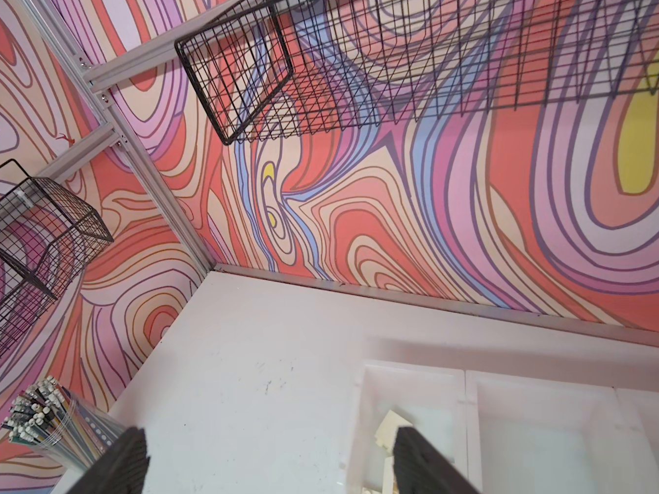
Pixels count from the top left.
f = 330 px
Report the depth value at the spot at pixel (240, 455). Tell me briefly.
Depth: 467 mm.
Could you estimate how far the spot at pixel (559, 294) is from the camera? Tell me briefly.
Close to 518 mm.
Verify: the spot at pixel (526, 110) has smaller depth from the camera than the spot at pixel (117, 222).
yes
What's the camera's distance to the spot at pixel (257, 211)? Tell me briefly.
Around 654 mm.
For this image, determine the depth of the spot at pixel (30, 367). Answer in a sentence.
The depth is 501 mm.
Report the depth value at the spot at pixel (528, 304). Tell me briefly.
Depth: 548 mm.
